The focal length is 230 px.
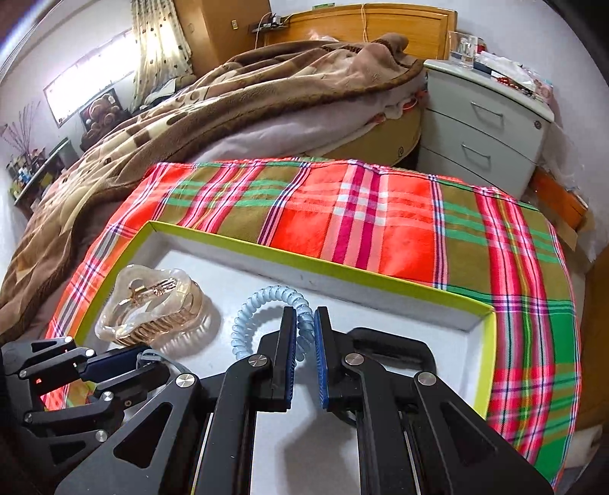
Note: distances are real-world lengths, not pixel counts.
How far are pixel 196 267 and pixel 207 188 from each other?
108 mm

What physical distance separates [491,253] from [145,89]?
8.490 feet

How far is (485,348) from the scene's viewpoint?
90 mm

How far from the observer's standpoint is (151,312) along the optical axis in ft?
0.399

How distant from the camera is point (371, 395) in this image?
0.060 m

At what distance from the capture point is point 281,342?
9.0cm

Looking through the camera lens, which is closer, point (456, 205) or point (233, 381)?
point (233, 381)

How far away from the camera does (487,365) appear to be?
81mm

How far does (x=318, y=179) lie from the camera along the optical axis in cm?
21.3

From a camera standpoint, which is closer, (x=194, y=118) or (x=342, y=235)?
(x=342, y=235)

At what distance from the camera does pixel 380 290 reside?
125mm

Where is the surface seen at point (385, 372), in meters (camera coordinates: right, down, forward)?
(0.028, 0.040, 0.070)

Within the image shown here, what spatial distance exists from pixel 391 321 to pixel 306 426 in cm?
8.0

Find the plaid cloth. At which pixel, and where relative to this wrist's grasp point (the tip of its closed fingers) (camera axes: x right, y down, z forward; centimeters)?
(380,213), offset (6.2, -7.1, 5.0)

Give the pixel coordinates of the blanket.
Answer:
(236, 91)

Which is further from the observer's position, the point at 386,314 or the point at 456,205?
the point at 456,205

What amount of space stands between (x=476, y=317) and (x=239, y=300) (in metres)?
0.153

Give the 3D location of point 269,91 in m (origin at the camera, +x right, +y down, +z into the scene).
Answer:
(-0.073, -0.359, 0.417)

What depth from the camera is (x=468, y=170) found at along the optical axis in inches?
21.79
